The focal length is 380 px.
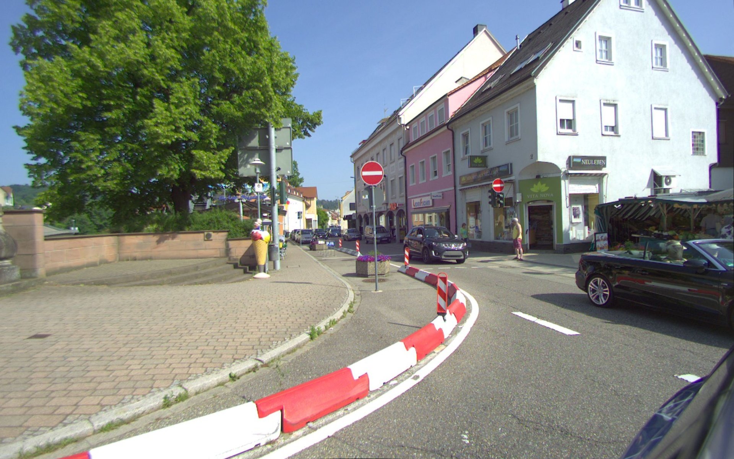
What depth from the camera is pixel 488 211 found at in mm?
20412

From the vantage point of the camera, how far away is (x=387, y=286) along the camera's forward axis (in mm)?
10321

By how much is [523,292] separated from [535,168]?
10.2 metres

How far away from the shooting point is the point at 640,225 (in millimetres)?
16747

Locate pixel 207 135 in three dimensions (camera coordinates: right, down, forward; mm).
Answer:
(-5494, -3034, 13436)

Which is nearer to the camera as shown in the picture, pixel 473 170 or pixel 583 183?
pixel 583 183

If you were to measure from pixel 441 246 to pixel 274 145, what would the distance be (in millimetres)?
7890

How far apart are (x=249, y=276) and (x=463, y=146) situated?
1554cm

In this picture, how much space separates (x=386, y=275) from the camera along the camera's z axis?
12.5 meters

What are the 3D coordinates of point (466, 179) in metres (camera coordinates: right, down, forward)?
(6.11, -2.59, 22.29)

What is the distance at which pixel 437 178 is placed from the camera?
26321 mm

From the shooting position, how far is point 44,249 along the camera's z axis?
9.76 metres

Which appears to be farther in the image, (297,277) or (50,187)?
(50,187)

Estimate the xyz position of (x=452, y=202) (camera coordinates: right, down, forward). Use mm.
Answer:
(5837, -1401, 24448)

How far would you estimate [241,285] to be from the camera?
33.6 ft

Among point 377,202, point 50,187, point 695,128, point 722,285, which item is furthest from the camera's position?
point 377,202

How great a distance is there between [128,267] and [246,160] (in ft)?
19.8

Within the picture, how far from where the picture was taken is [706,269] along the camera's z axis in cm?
559

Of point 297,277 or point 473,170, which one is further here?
point 473,170

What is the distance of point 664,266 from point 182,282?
1061 centimetres

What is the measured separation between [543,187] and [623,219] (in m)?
3.76

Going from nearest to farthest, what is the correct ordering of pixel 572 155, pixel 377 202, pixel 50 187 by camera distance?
1. pixel 50 187
2. pixel 572 155
3. pixel 377 202

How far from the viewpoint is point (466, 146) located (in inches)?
900
